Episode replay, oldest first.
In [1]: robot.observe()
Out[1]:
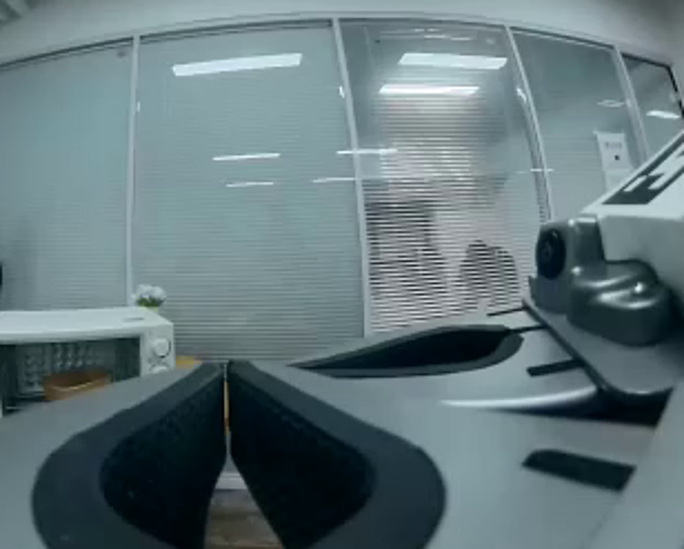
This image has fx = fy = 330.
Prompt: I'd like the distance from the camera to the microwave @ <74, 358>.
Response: It's 73.3 centimeters away.

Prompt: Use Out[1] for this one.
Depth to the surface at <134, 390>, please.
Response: It's roughly 7.9 centimeters from the lens.

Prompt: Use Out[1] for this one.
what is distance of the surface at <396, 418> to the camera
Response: It's 8.2 centimeters away.

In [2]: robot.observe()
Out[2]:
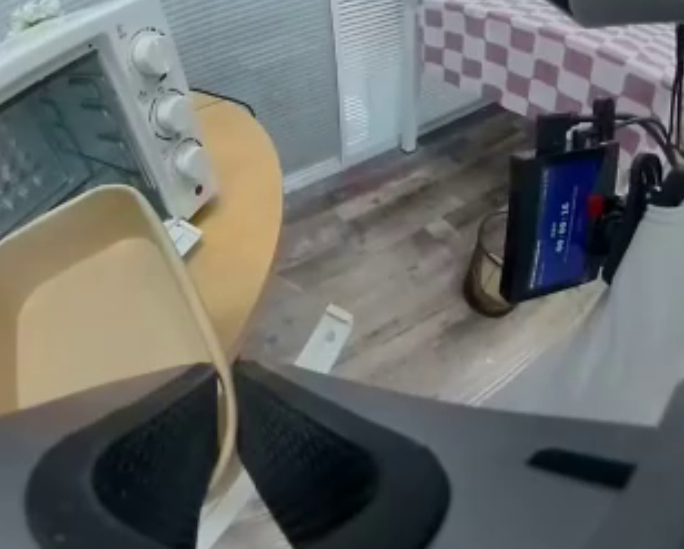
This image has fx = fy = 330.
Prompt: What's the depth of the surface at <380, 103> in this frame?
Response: 140.8 centimeters, roughly.

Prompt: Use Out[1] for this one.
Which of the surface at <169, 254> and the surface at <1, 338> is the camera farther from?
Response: The surface at <169, 254>, I'd say.

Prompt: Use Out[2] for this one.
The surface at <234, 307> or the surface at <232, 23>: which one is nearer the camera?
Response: That would be the surface at <234, 307>.

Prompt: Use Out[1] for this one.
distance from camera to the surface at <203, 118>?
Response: I'd estimate 136.1 centimeters.

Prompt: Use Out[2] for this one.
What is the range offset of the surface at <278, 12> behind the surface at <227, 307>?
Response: It's 54.9 centimeters deeper.

